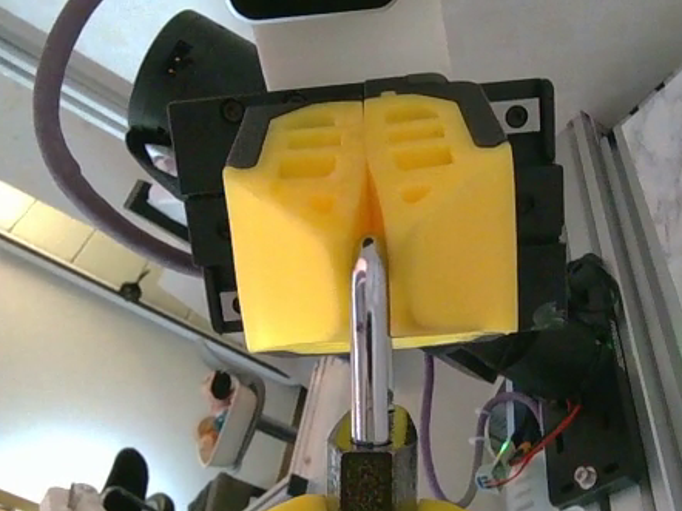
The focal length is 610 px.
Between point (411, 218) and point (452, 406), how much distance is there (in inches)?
20.33

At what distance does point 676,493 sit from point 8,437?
3.118 m

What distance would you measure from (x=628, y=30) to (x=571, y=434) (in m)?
0.391

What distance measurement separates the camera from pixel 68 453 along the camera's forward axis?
2.850 m

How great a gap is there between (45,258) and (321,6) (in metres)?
3.350

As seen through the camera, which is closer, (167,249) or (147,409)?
(167,249)

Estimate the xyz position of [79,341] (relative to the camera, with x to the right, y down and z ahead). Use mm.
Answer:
(-1316, 437, 3068)

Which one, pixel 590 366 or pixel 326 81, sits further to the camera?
pixel 590 366

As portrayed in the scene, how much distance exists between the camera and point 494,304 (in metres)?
0.098

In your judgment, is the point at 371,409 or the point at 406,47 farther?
the point at 406,47

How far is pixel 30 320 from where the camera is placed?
9.969 feet

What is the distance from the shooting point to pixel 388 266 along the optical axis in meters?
0.085

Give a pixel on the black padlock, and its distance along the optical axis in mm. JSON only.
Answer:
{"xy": [372, 487], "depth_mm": 73}

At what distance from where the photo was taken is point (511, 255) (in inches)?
3.97

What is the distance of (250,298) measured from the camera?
0.105 m

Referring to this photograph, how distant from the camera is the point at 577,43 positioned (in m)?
0.586

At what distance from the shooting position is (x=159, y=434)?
118.29 inches

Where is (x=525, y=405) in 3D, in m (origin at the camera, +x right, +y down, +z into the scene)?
(0.146, 0.118, 0.469)
